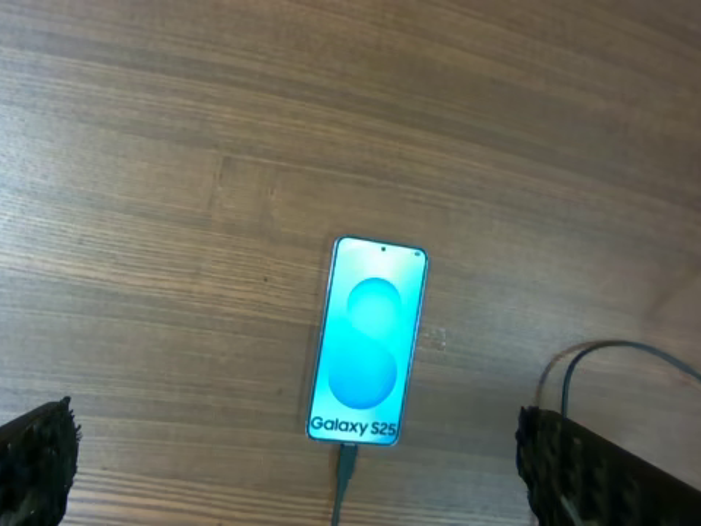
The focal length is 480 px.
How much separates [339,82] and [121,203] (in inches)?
6.81

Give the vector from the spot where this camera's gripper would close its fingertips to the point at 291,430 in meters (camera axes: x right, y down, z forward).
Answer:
(-0.033, 0.086, 0.241)

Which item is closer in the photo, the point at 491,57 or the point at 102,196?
the point at 102,196

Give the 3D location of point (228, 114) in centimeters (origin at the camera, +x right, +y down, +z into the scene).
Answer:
(-8.4, -10.1, 31.7)

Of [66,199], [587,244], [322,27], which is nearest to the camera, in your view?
[66,199]

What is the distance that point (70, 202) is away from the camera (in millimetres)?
289

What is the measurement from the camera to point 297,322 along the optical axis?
0.335 m

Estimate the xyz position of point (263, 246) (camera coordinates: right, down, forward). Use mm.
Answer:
(-61, -12, 326)

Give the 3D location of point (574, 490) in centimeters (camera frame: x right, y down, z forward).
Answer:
(3.8, 3.9, 8.4)

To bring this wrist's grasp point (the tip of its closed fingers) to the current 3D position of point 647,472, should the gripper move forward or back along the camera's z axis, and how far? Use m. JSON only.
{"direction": "back", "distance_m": 0.023}

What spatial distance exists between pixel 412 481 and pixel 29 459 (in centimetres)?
33.5

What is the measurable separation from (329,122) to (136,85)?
13.2 cm

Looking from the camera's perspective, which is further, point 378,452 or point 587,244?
point 587,244

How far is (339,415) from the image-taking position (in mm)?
339

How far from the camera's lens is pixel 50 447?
82mm

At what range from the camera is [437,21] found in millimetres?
360

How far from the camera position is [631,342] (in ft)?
1.381

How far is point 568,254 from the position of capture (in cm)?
40.0

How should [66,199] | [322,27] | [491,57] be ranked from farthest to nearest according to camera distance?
[491,57]
[322,27]
[66,199]

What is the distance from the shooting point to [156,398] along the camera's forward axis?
30.8 centimetres

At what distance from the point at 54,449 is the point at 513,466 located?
0.382 metres

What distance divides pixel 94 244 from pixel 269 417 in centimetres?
16.7

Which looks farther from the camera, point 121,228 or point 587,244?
point 587,244

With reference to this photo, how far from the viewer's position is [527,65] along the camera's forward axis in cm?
38.4

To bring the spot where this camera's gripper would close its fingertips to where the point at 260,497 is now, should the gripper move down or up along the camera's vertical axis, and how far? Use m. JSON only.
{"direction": "down", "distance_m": 0.133}

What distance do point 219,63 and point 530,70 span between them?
0.241m

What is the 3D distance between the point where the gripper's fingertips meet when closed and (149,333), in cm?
24.5
